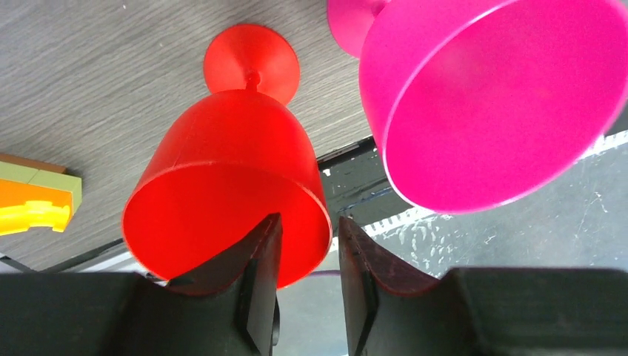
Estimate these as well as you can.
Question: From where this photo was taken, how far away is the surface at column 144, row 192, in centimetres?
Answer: 12.9 cm.

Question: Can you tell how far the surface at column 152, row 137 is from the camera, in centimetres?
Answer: 27.9 cm.

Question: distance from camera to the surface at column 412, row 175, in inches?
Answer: 5.5 in.

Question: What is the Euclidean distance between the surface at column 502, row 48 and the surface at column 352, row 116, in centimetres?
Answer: 15.2 cm.

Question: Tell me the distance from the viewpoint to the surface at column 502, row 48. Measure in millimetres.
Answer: 146 mm.

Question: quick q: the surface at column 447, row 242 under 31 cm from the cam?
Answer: No.

